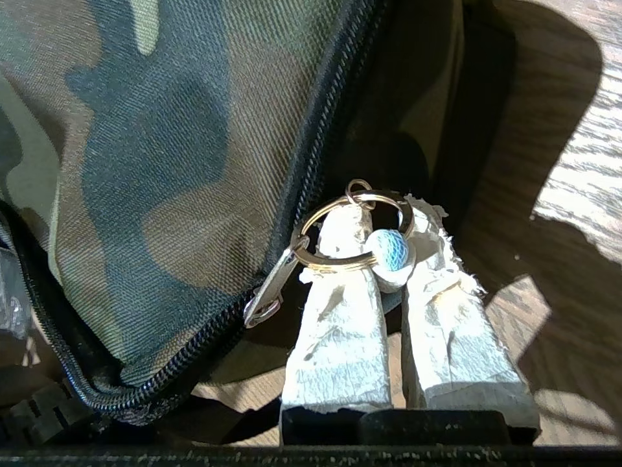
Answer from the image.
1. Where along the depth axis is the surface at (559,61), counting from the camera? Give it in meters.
0.200 meters.
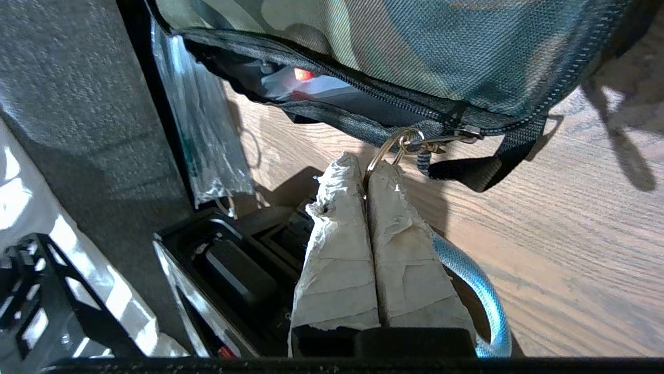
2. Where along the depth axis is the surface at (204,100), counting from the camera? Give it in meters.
0.635 meters.
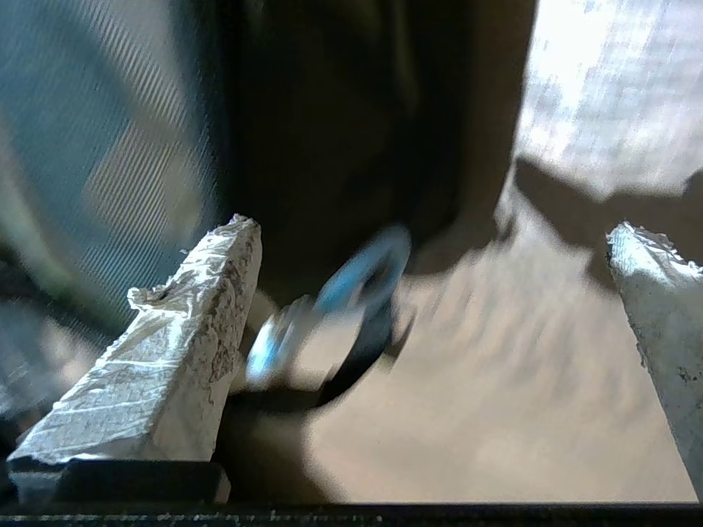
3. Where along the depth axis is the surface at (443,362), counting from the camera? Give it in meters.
0.308 meters.
